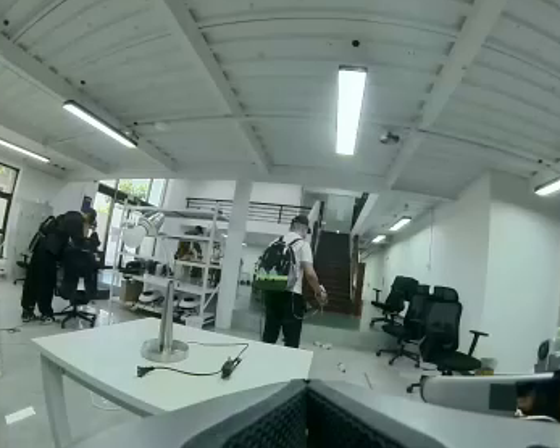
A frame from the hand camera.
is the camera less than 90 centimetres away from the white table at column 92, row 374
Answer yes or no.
yes
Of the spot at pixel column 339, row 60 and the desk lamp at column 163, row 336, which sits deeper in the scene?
the spot at pixel column 339, row 60
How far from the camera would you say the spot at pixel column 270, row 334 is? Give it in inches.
roughly 81.2 inches
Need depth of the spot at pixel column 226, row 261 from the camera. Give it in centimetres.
roughly 382.8 centimetres
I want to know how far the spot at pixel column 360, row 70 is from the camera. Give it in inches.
roughly 58.7 inches
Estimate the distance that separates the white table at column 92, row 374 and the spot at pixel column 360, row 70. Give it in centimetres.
roughly 199.8 centimetres
